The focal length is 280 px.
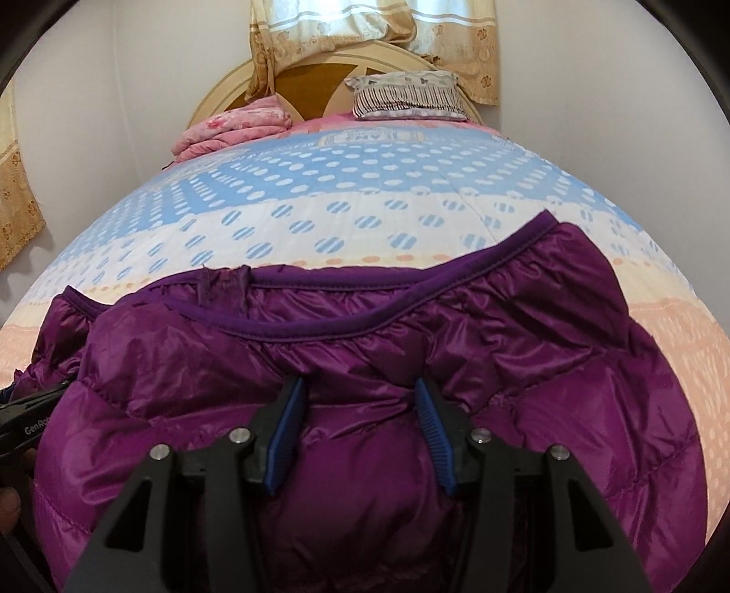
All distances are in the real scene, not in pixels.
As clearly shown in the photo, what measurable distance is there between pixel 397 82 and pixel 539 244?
58.30 inches

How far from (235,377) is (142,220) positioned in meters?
0.571

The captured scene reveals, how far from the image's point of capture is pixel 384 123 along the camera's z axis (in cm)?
96.1

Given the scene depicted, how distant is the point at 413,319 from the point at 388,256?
146 millimetres

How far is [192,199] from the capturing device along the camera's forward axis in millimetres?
464

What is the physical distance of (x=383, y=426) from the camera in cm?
10.6

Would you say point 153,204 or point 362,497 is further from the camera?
point 153,204

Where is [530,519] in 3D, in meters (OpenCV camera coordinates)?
(0.048, 0.057, 0.050)

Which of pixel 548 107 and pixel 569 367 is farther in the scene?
pixel 548 107

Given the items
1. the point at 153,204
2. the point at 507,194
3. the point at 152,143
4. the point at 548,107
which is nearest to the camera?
the point at 507,194

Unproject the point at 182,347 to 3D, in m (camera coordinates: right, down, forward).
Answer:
(-0.078, 0.016, 0.109)

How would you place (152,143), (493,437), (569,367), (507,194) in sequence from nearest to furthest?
(493,437)
(569,367)
(507,194)
(152,143)

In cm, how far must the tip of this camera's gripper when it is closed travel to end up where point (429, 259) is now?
15.6

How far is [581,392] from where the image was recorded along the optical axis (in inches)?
4.00

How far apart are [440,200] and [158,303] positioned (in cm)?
33.4

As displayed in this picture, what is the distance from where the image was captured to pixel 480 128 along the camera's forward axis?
2.968ft

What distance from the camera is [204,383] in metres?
0.107

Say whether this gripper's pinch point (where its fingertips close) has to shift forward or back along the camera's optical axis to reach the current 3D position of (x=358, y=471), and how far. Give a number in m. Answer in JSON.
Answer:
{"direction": "back", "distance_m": 0.045}

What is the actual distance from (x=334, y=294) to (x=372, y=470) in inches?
3.20

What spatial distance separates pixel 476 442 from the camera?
2.64 inches

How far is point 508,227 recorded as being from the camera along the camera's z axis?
0.279 meters

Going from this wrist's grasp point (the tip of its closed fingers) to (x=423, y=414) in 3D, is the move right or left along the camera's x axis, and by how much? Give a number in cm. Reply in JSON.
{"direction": "right", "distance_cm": 2.3}

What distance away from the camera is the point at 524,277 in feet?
0.368

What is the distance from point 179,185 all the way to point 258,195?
43.2 centimetres

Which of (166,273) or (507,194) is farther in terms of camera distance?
(507,194)

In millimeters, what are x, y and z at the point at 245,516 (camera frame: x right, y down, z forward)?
(-23, 43, 44)

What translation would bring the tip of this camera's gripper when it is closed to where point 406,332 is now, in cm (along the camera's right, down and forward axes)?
(1.9, -2.9, -1.5)
